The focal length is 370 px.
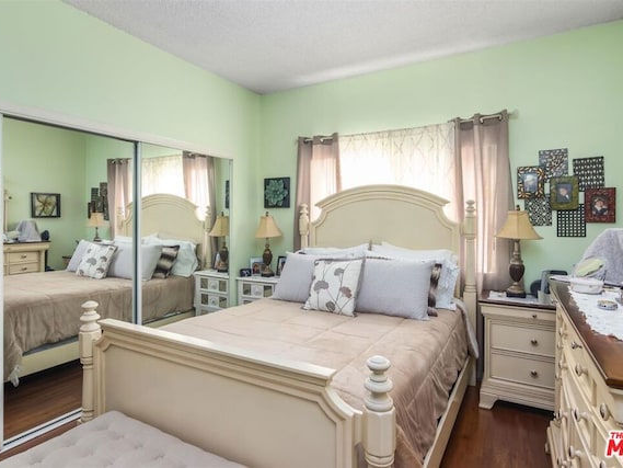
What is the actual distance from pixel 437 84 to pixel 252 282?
2456mm

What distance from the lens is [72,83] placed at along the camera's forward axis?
2.38m

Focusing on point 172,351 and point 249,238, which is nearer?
point 172,351

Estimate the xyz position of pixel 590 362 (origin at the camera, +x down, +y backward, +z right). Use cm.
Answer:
(39, -113, 85)

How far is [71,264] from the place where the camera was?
2.52 meters

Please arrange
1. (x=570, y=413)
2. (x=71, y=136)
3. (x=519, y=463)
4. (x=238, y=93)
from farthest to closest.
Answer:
(x=238, y=93) → (x=71, y=136) → (x=519, y=463) → (x=570, y=413)

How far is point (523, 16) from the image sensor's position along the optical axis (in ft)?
8.22

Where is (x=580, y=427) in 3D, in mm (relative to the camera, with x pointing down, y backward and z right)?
(664, -1280, 923)

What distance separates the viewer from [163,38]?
2813 millimetres

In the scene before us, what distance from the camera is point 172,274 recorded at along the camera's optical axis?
10.4ft

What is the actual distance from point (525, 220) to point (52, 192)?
322 centimetres

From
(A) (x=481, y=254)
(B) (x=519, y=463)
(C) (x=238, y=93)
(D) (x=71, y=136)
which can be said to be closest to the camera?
(B) (x=519, y=463)

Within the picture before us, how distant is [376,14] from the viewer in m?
2.46

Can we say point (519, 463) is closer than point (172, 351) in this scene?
No

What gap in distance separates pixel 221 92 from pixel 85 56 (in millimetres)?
1331

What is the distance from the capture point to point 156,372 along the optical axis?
62.1 inches

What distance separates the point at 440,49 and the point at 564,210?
5.12 ft

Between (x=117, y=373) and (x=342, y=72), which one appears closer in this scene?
(x=117, y=373)

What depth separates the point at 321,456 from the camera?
117 centimetres

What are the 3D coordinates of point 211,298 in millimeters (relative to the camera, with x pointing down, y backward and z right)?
(615, -3521, -950)

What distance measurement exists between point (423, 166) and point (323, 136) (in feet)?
3.34

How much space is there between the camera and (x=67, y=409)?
96.4 inches

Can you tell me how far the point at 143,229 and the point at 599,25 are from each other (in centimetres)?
366
